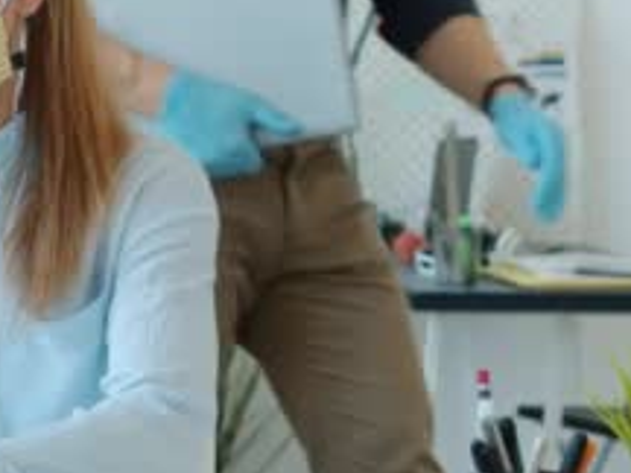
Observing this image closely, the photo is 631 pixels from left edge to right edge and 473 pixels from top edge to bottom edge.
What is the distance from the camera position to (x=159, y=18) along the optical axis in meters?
2.53

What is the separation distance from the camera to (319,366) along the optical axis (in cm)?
254

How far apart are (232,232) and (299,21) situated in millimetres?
261

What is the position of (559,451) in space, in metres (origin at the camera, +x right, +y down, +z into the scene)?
(0.15, 0.13, 1.32)

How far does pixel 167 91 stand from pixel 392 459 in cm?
50

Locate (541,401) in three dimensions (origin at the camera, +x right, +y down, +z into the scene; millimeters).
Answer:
(442, 323, 4287)

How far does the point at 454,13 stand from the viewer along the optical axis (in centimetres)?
275

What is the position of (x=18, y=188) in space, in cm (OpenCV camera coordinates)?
(-24, -4, 174)

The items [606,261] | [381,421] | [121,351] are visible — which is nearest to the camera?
[121,351]

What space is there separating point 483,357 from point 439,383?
192 millimetres

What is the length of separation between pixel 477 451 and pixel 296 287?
1290 mm

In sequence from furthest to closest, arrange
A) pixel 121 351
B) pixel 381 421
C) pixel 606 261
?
pixel 606 261 > pixel 381 421 > pixel 121 351

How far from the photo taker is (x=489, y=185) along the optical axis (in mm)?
4633

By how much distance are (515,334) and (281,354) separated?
1.86 meters

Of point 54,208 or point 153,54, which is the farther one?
point 153,54

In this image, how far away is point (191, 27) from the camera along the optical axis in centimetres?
254

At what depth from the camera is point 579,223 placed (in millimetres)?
4709

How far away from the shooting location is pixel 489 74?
8.93 feet

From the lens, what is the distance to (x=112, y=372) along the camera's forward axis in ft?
5.50

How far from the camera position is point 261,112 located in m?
2.50

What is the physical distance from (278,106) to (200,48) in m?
0.12
